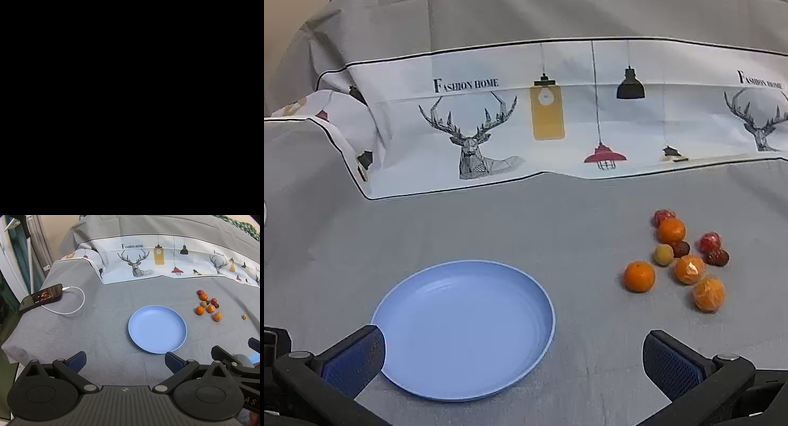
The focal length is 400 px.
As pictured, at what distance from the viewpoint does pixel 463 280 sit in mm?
470

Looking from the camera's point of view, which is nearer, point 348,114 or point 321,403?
point 321,403

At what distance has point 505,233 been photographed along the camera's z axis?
569mm

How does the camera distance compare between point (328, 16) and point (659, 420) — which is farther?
point (328, 16)

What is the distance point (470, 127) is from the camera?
76.4 cm

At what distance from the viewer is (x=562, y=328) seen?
412 mm

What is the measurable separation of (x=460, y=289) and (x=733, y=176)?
518 mm

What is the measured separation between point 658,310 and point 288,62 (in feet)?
2.938

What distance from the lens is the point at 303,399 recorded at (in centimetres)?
6.5

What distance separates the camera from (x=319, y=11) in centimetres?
69.9

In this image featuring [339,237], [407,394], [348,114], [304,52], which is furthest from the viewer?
[304,52]

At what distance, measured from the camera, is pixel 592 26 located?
0.692 m

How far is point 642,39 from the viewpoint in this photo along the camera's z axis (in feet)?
2.262

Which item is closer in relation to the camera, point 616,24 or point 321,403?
point 321,403

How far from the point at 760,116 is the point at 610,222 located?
45.6 cm

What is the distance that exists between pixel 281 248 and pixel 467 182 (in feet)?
1.134

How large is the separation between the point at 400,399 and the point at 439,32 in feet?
2.149

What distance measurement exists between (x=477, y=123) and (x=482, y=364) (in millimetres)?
513

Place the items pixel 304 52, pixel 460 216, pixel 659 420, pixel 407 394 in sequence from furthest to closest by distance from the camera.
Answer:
pixel 304 52, pixel 460 216, pixel 407 394, pixel 659 420

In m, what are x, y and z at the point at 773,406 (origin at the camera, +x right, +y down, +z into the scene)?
(0.049, 0.037, 0.060)

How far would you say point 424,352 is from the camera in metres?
0.386

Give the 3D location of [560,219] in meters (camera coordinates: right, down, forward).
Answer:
(0.051, 0.010, 0.588)

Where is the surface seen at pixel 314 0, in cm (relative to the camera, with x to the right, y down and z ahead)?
(-54.9, -56.9, 83.0)
